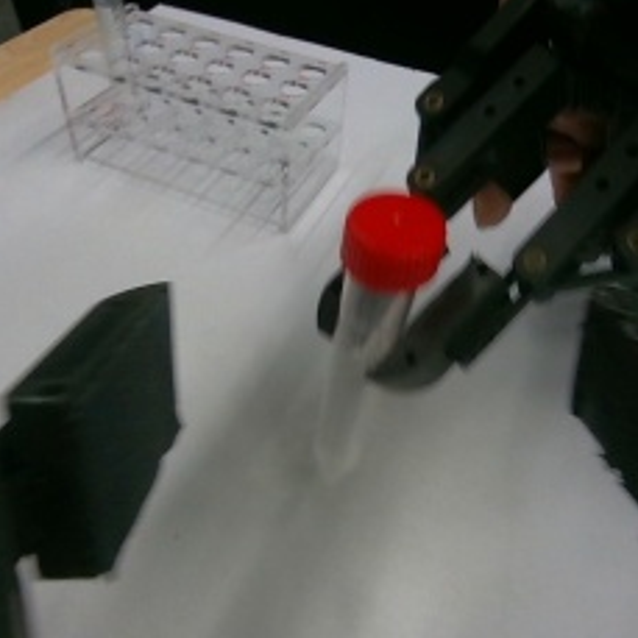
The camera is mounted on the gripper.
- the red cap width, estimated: 2.1 cm
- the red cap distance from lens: 12.7 cm
